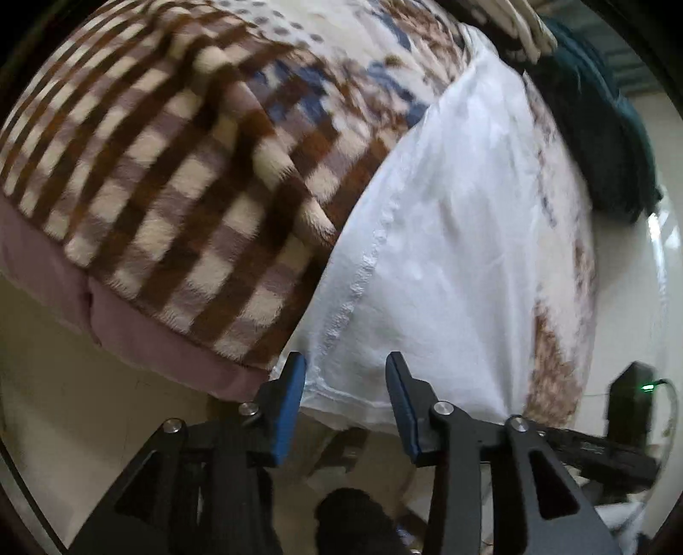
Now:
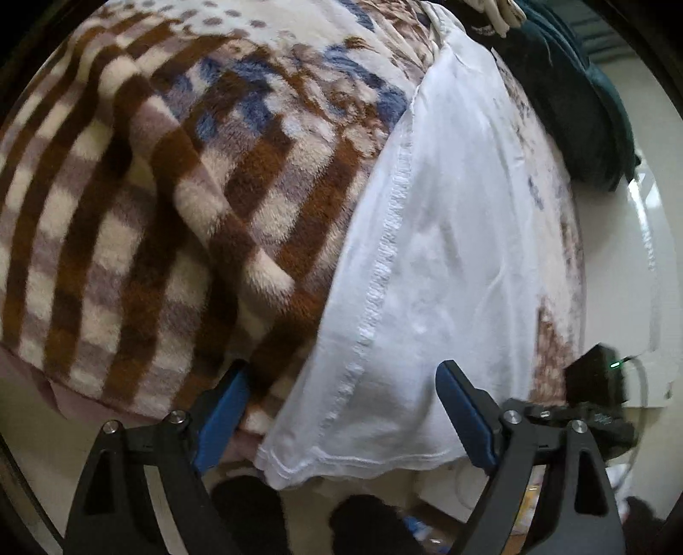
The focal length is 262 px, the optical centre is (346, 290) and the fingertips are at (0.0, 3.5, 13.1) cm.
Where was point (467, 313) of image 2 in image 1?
[463, 278]
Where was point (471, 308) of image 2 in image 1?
[467, 276]
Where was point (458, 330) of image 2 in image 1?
[453, 290]
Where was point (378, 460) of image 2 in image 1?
[370, 401]
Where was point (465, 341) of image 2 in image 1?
[461, 304]
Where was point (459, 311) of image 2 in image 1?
[455, 273]
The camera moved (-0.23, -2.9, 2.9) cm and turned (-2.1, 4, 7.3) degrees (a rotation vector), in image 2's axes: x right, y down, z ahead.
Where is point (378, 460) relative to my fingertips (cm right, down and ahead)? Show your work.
Same point in image 1: (370, 401)
Lens distortion: too large to triangulate
Depth by eye ≈ 11.4 cm
Right of the camera ≈ 1.6 cm
Down from the camera ≈ 8.8 cm
From the fingertips = (right, down, depth) - fingertips = (1.6, 8.8, 11.4) - (0.0, 3.5, 13.1) = (1.6, 5.3, -1.7) cm
Between the fingers? no
